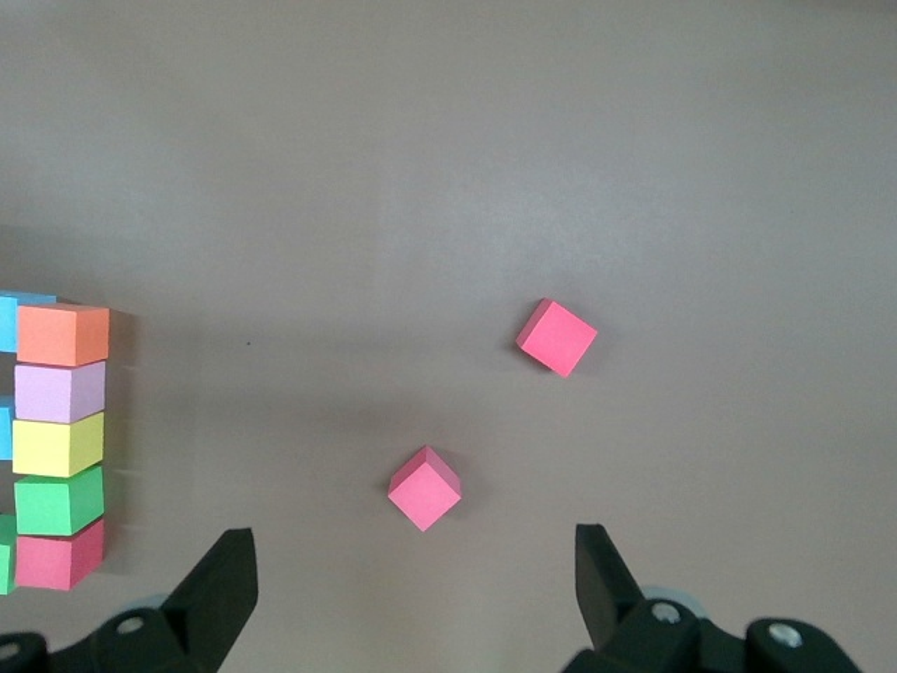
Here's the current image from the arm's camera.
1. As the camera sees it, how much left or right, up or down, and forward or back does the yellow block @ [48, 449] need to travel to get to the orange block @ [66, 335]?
Right by 31 millimetres, then up by 125 millimetres, then back by 15 millimetres
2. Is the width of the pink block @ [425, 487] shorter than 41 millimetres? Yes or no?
No
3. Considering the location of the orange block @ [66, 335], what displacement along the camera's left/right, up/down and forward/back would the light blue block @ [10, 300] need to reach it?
Right by 59 millimetres, then down by 37 millimetres, then forward by 1 millimetre
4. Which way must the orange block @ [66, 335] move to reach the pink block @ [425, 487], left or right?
Right
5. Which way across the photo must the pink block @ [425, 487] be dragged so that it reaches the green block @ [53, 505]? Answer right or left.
Left
